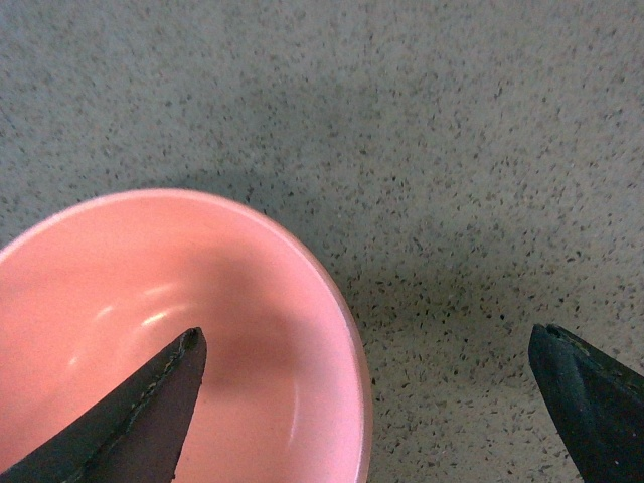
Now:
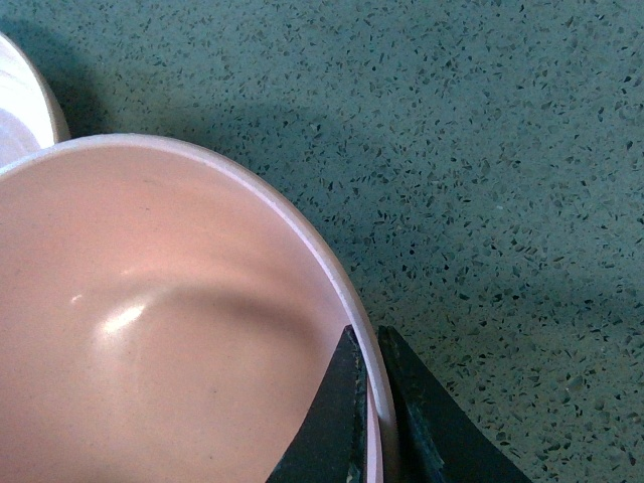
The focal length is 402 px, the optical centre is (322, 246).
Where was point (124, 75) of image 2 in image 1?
out of view
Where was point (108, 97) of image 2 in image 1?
out of view
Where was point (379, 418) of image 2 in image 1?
on the gripper
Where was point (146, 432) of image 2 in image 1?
out of view
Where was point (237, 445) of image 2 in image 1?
out of view
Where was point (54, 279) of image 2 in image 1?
out of view
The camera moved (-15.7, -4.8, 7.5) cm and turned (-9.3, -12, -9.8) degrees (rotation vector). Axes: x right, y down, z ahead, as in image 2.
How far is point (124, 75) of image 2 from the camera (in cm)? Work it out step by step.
Match in image 1: out of view, so can't triangulate
Depth ≈ 18.3 cm
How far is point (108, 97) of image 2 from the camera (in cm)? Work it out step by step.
Match in image 1: out of view, so can't triangulate
Depth ≈ 18.3 cm
